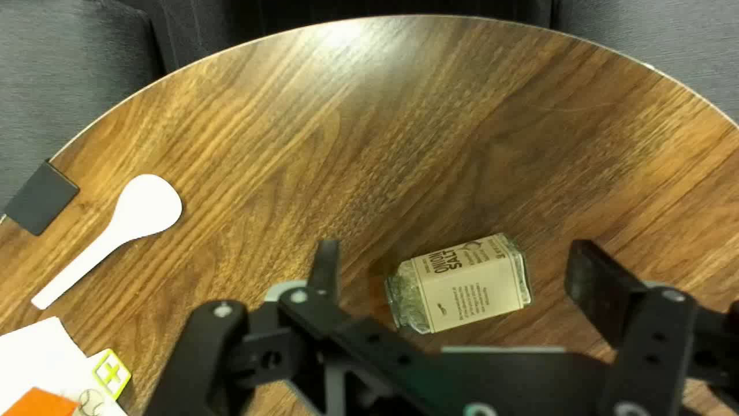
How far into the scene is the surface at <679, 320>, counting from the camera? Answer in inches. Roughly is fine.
~4 in
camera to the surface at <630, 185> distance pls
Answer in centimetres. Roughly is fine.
~30 cm
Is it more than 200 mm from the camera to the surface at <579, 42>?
Yes
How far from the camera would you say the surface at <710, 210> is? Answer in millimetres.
~312 mm
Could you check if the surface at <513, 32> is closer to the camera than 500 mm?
Yes
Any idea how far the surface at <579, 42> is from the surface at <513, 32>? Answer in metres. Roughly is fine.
~0.04 m
